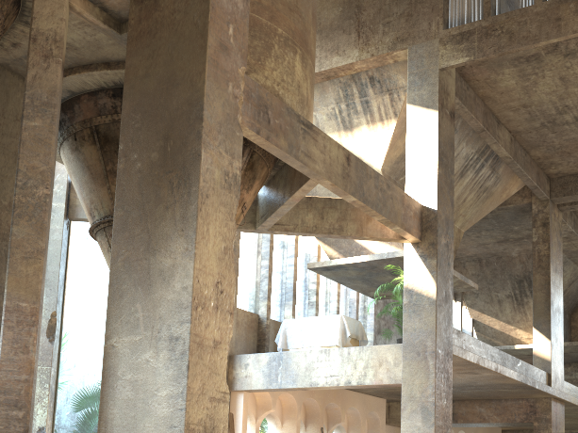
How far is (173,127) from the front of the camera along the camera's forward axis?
27.1 feet

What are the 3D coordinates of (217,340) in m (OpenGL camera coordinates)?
(-0.67, -1.16, -7.72)

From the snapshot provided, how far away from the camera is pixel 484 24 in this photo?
48.5 ft

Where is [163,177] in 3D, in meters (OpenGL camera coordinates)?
(-1.20, 0.36, -8.16)

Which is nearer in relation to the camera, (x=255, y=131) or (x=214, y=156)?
(x=214, y=156)

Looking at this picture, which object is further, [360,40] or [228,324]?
[360,40]

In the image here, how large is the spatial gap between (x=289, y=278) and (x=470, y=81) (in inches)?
220

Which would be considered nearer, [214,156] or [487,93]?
[214,156]

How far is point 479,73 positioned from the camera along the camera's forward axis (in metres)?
16.3

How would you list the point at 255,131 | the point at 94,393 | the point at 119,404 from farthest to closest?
the point at 94,393, the point at 255,131, the point at 119,404

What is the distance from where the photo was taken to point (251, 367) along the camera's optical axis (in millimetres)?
15859

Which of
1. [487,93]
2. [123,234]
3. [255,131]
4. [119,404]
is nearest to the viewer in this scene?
[119,404]

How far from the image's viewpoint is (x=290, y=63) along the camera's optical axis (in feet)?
37.7

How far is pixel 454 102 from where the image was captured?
50.7ft

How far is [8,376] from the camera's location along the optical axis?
7569mm

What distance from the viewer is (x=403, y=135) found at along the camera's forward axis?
16761 mm

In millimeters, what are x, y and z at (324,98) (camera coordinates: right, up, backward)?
(713, 2292, -17003)

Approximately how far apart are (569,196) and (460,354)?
7.91 meters

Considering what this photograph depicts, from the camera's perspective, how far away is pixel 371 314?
2149 centimetres

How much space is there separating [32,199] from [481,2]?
32.5 feet

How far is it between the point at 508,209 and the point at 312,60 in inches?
432

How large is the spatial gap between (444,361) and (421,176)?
3.24 m

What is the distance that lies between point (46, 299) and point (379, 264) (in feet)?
23.4
